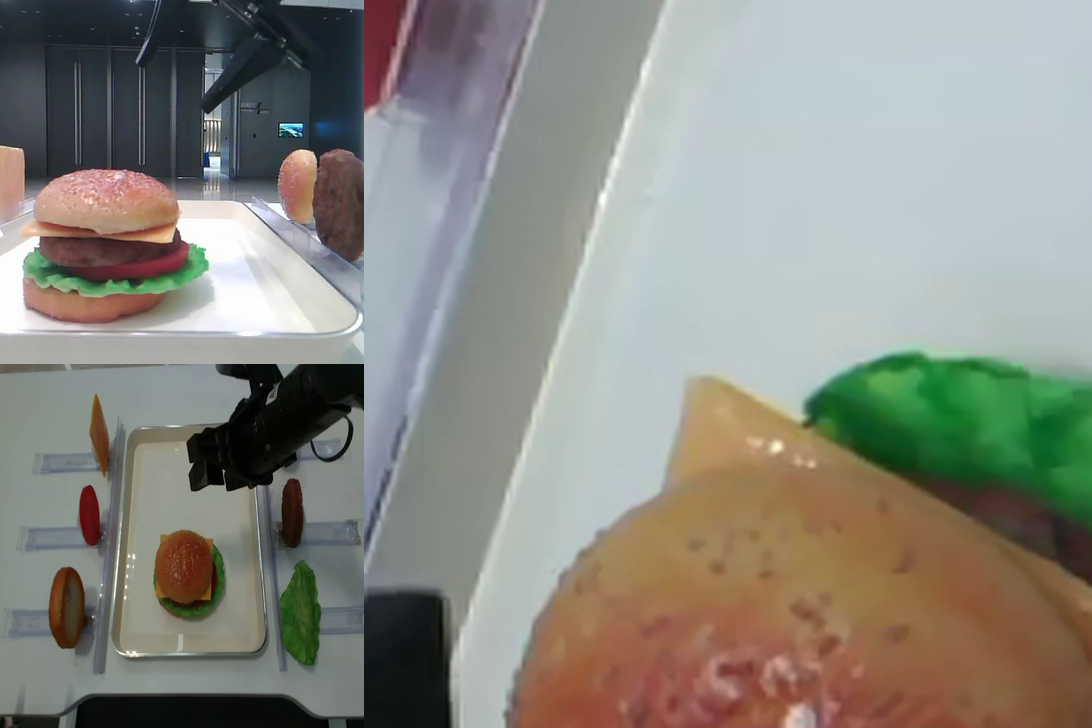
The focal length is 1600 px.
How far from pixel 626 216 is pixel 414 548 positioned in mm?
78

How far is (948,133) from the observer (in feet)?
0.907

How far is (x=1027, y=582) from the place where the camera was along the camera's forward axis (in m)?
0.211

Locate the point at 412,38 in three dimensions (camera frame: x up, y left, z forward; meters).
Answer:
(0.064, 0.062, 0.323)

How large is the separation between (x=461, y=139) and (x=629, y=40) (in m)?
0.047

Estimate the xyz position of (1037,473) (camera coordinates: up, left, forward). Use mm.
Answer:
(-17, -47, 242)

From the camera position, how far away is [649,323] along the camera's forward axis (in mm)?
312

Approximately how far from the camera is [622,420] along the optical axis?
0.315 m

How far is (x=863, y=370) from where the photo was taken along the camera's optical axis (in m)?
0.258

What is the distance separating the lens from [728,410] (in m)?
0.235

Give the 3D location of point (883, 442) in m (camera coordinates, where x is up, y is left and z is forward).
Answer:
(-0.013, -0.025, 0.255)

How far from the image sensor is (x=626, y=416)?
31.5 cm

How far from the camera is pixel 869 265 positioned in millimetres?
284

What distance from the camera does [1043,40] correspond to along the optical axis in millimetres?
267
